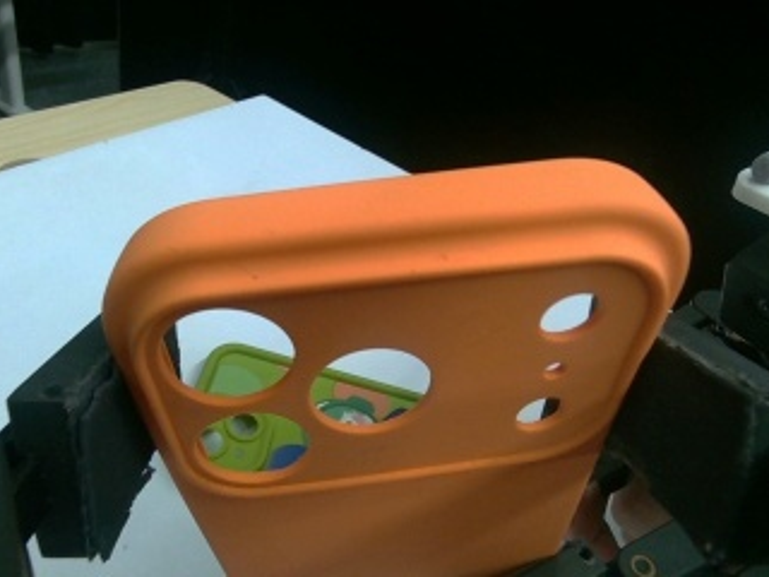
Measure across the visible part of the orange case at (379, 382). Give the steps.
True span ≈ 7.2 cm
Opposite edges: (140, 409), (644, 354)
Apparent span = √((644 − 140)² + (409 − 354)²) = 507 px
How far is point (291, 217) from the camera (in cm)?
6.2
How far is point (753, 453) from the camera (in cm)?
6.3
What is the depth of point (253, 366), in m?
0.264
